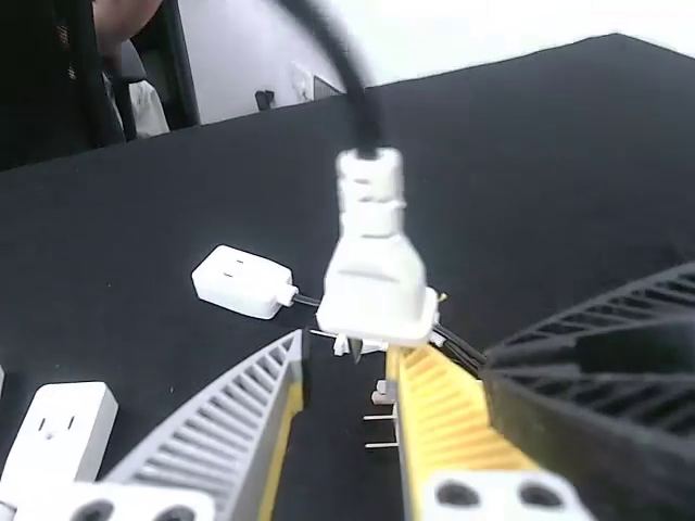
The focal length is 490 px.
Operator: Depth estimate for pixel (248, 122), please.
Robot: Estimated at 43.4cm.
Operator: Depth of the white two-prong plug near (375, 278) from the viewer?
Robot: 9.5cm.
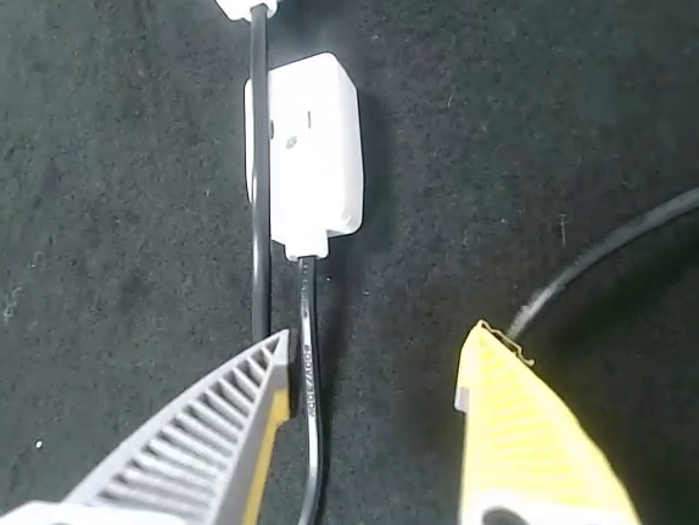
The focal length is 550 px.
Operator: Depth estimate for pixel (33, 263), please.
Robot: Estimated at 20.3cm.
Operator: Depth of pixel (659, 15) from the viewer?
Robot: 14.7cm.
